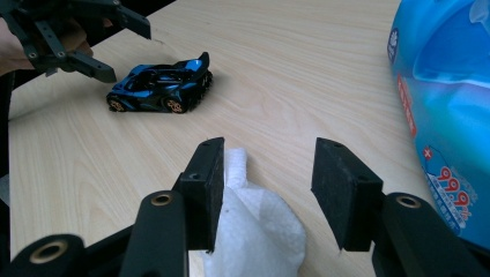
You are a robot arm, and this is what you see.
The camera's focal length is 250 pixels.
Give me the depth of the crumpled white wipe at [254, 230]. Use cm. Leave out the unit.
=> 14
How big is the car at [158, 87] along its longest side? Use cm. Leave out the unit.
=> 13
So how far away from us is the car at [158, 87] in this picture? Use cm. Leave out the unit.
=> 27
